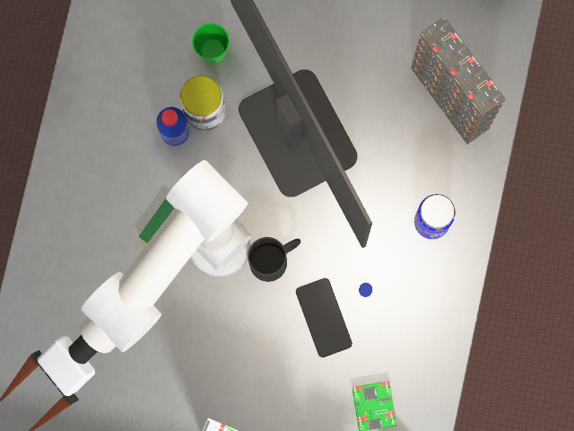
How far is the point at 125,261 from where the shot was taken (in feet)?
11.678

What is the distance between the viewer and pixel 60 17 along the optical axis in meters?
4.450

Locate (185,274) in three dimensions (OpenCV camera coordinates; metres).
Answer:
(-0.200, 0.115, 3.555)

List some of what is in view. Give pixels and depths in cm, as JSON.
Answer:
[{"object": "jar", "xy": [203, 102], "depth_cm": 345.2}, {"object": "bottle", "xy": [172, 126], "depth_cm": 346.5}]

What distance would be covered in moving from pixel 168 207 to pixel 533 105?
1.225 meters

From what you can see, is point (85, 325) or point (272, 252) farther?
point (272, 252)

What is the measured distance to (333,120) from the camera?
3584mm

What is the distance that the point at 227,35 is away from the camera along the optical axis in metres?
3.537

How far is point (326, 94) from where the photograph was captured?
3594mm

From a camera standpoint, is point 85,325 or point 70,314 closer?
point 85,325

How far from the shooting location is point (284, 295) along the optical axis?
11.638 feet

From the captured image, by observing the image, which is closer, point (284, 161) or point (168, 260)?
point (168, 260)

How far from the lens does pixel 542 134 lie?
14.431ft

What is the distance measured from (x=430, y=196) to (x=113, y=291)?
0.706m

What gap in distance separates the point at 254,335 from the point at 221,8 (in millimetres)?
657

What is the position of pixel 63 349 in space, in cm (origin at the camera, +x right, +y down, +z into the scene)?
(-38.3, 23.0, 310.6)

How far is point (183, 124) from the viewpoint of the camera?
11.432 feet

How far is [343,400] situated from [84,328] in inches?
26.08
